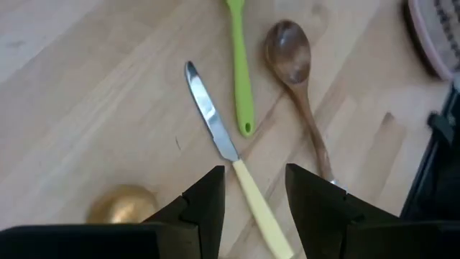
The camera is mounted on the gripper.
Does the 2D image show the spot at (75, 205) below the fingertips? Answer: Yes.
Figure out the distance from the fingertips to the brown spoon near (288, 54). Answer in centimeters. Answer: Close to 17.7 cm.
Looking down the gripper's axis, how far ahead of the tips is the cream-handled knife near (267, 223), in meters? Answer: The cream-handled knife near (267, 223): 0.100 m.
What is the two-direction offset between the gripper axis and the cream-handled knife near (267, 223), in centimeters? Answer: Aligning the claw with the cream-handled knife near (267, 223) in the gripper frame takes 2.7 cm to the right and 11.8 cm down.
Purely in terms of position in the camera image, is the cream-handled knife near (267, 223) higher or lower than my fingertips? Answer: In the camera image, the cream-handled knife near (267, 223) appears lower than the fingertips.
